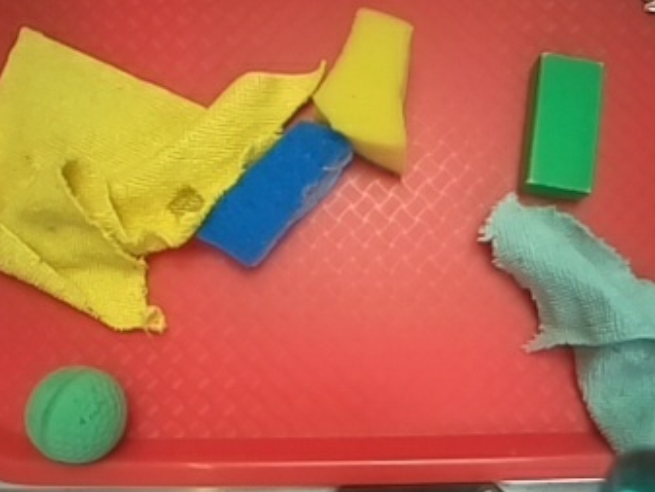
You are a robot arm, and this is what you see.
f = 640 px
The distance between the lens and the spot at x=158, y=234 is 28.9 cm.
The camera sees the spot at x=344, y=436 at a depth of 28.3 cm.
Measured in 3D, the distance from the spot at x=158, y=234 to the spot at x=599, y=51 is 22.6 cm.
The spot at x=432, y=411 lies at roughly 28.3 cm from the camera.
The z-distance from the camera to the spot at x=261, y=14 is 32.0 cm.
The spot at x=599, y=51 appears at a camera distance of 31.0 cm.
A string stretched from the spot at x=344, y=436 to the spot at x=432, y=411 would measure 4.1 cm.
